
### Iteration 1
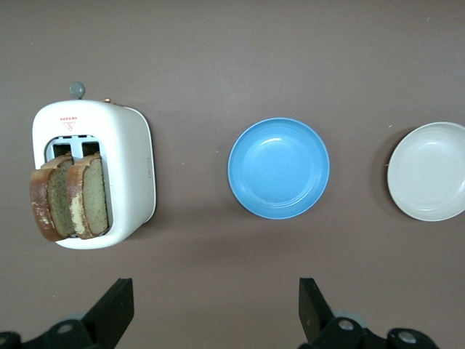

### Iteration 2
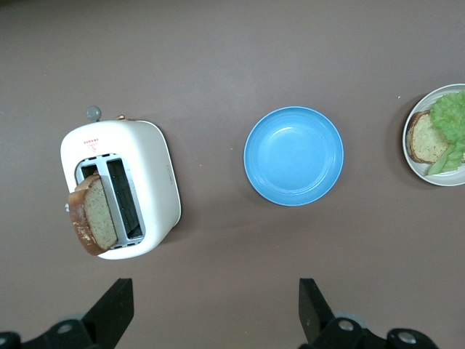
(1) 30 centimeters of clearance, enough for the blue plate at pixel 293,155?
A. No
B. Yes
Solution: B
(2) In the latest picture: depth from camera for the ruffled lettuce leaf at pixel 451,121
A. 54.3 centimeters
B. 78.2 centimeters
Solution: A
